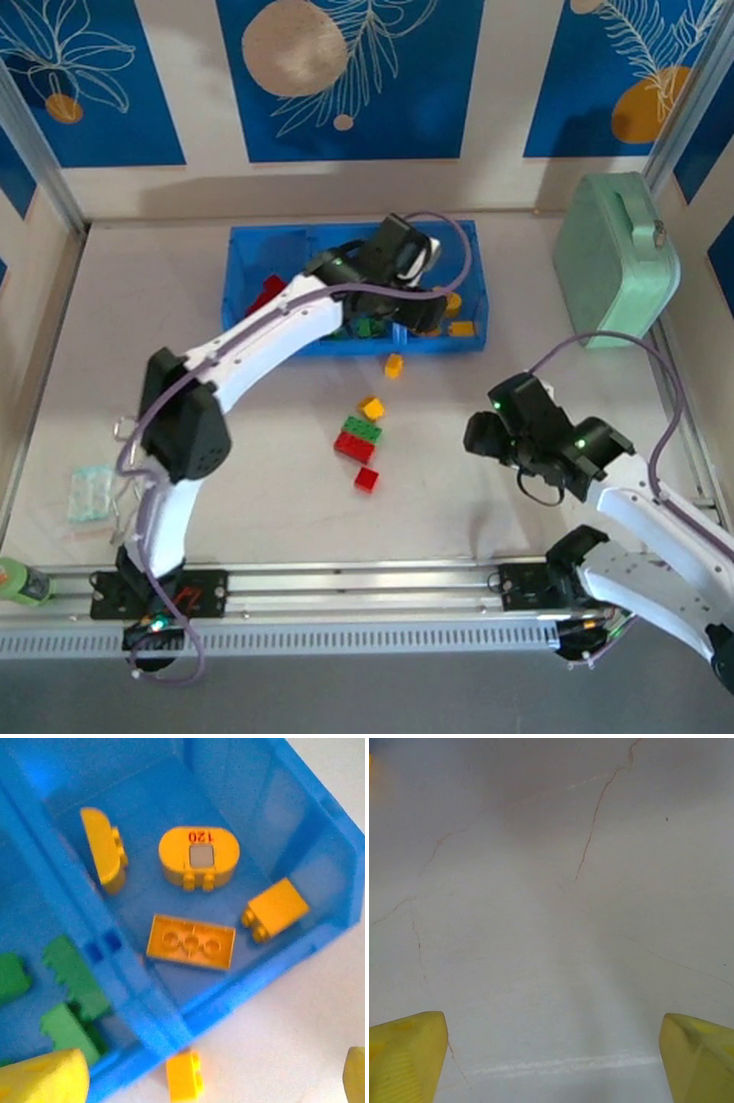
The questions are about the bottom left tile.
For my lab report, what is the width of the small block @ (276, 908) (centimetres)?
~3 centimetres
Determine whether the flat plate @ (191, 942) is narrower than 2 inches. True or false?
true
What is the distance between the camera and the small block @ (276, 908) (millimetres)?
~254 millimetres
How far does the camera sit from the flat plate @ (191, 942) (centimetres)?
~26 centimetres
